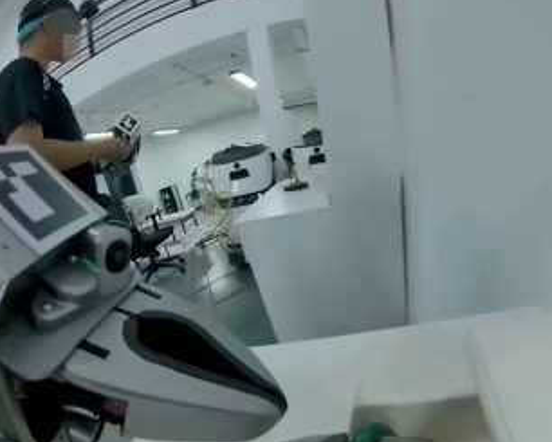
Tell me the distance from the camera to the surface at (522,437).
The camera is separated from the surface at (522,437) by 4.9 centimeters.
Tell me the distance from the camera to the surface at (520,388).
The camera is separated from the surface at (520,388) by 6.7 centimeters.
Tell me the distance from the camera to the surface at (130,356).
The camera is separated from the surface at (130,356) by 11.1 centimeters.
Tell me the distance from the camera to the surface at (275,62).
The camera is separated from the surface at (275,62) by 341.6 centimeters.
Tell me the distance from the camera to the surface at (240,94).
The camera is separated from the surface at (240,94) by 452.0 centimeters.
